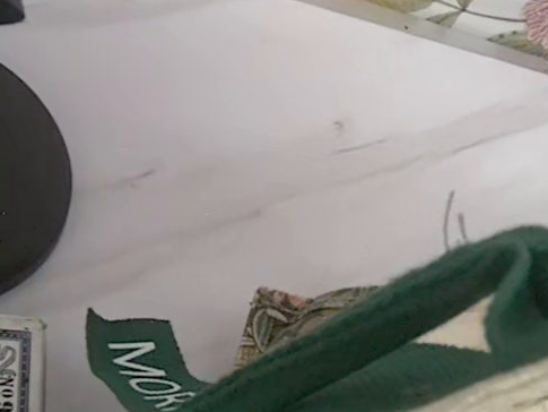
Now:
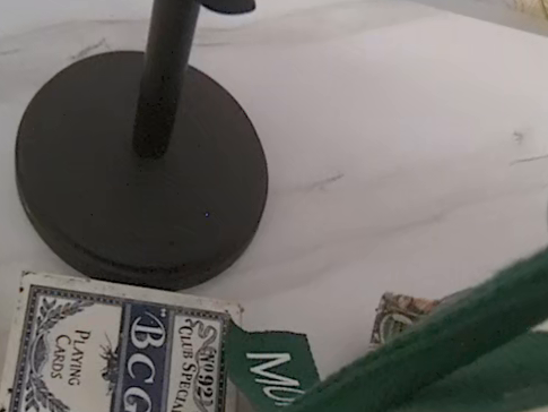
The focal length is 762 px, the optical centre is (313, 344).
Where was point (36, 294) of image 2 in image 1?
out of view
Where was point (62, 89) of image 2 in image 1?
out of view
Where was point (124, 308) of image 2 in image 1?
out of view
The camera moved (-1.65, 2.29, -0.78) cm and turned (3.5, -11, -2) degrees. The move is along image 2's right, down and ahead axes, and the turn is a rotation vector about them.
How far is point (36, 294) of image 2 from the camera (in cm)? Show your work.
Same point in image 1: out of view, so can't triangulate
Estimated depth ≈ 29.5 cm
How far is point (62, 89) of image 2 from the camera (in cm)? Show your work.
Same point in image 1: out of view, so can't triangulate
Estimated depth ≈ 33.2 cm
